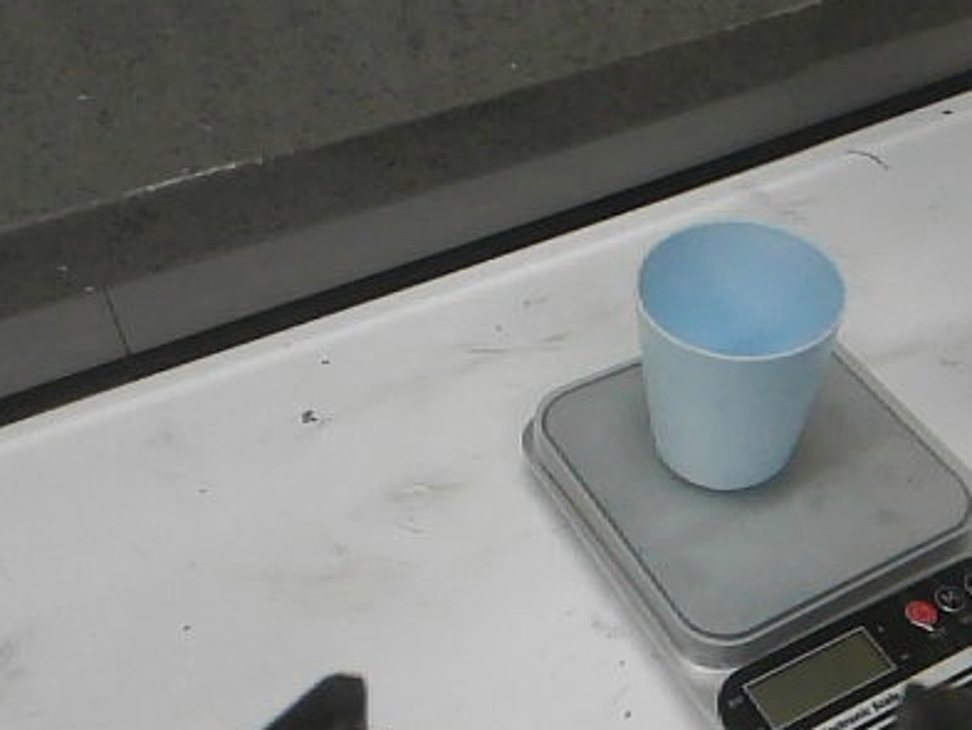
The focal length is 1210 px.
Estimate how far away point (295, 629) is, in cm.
46.8
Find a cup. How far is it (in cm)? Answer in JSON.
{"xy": [740, 300], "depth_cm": 46.1}
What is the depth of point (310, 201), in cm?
53.3
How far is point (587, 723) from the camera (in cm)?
44.4
